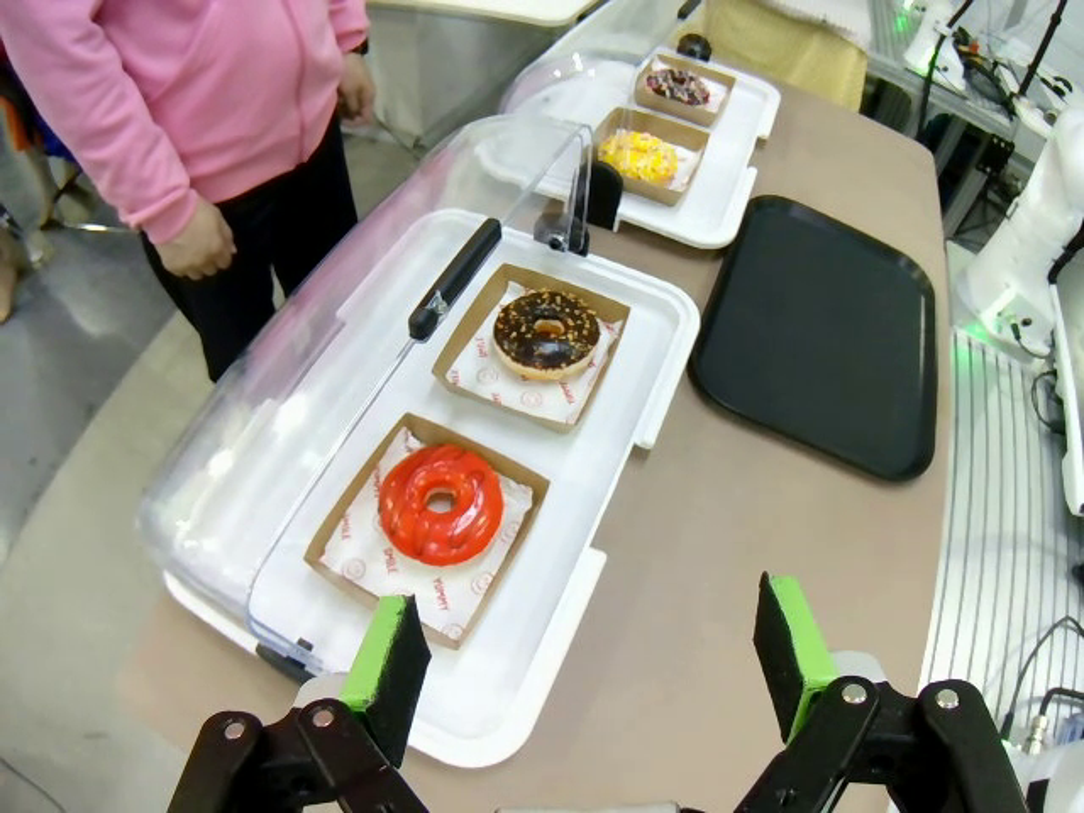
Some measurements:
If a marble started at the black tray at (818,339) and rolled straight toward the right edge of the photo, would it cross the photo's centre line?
no
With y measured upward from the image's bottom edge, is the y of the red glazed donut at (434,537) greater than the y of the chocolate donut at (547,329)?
no
